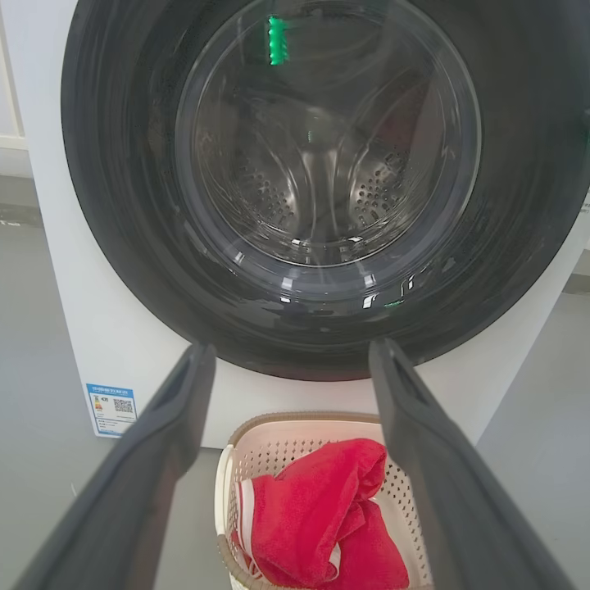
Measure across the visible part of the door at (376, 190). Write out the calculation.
Actual size ≈ 48.5 cm
Endpoints: (75, 190), (587, 190)
Size in the image = 587 - 75 = 512 px
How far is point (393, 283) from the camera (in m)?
0.476
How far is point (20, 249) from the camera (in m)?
1.206
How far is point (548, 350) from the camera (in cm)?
106.5
